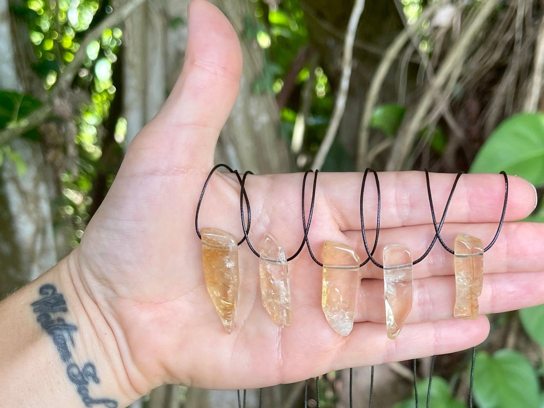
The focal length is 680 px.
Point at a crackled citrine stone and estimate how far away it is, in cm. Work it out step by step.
Position in the image: (222, 273)
Edges: (215, 229), (230, 333)
Span in pixels = √((230 - 215)² + (333 - 229)²) = 105 px
Physical span ≈ 3.8 cm
Depth = focal length · physical span / span in pixels = 680 · 3.8 / 105 = 24.6 cm
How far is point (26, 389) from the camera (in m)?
0.24
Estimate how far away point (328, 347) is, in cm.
25.6
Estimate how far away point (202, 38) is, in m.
0.23
